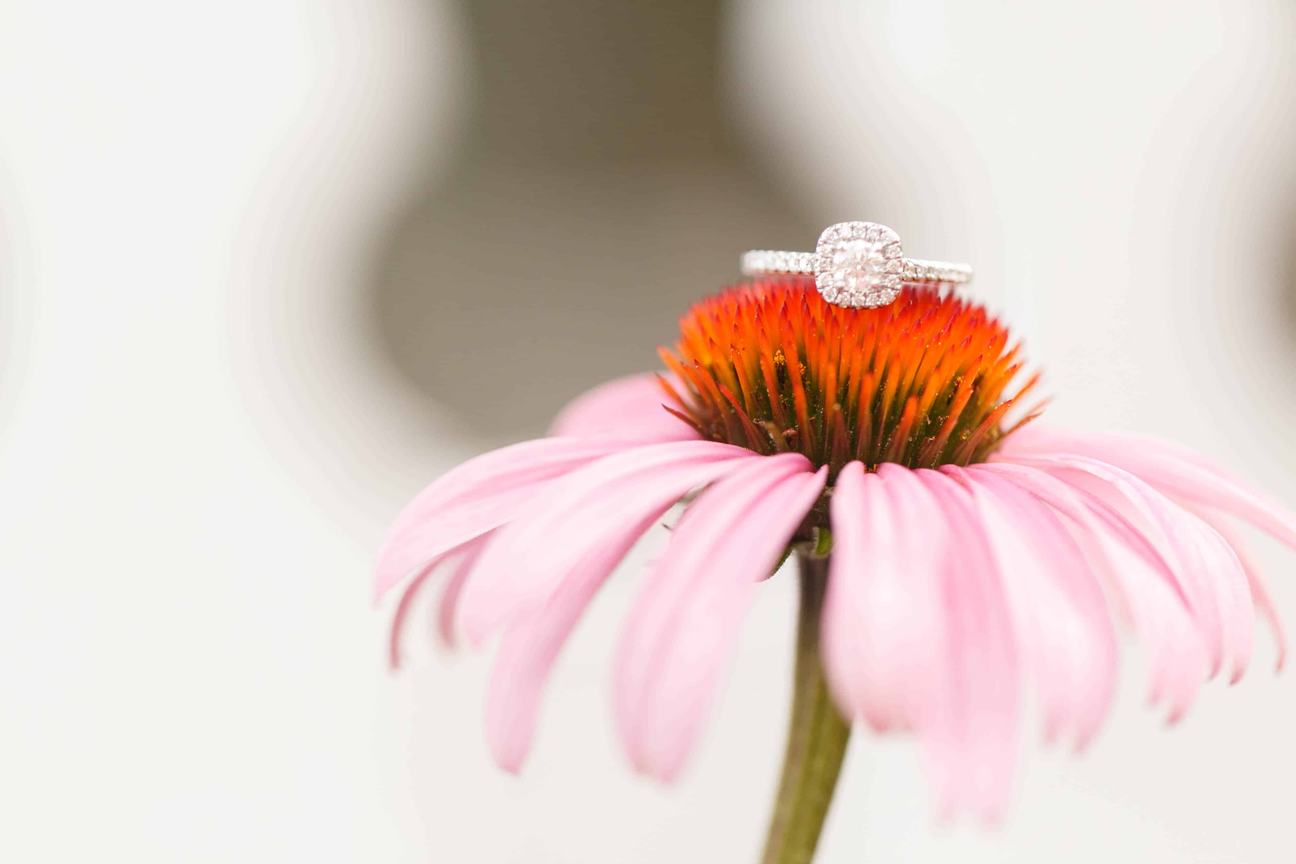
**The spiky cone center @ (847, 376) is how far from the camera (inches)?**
3.9 inches

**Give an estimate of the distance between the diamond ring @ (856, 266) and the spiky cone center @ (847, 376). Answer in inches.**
0.5 inches

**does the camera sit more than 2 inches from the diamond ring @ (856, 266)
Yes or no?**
yes

